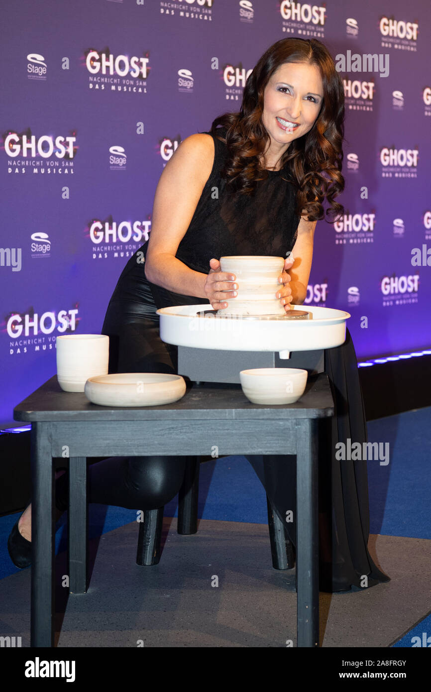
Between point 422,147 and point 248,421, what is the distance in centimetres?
407

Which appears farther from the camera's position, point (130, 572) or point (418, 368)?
point (418, 368)

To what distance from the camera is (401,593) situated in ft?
6.89

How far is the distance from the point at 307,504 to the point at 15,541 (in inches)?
43.9

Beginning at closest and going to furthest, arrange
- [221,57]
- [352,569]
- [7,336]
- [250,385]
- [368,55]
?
[250,385] → [352,569] → [7,336] → [221,57] → [368,55]

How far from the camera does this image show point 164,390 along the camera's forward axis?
1.46 meters

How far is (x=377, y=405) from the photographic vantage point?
15.4 feet

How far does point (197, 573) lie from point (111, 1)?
2.40m

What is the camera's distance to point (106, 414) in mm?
1413

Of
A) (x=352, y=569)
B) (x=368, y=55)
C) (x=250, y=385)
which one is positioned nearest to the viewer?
(x=250, y=385)

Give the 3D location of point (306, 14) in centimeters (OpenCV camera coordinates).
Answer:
(50, -181, 427)

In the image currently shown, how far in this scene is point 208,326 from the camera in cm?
151

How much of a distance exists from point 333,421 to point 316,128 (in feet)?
2.69

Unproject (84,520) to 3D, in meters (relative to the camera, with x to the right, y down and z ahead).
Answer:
(-0.34, 0.46, 2.04)

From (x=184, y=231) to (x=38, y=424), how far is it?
0.84m

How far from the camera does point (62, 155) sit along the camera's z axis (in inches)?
126

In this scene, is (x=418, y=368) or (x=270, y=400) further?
(x=418, y=368)

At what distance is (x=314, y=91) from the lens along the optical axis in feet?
6.73

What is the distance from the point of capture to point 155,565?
7.51 ft

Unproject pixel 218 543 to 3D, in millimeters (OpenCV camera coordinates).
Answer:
(9, 631, 2488)

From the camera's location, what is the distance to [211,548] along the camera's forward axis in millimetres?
2443

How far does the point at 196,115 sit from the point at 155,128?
29cm

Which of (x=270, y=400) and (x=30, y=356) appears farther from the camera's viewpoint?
(x=30, y=356)
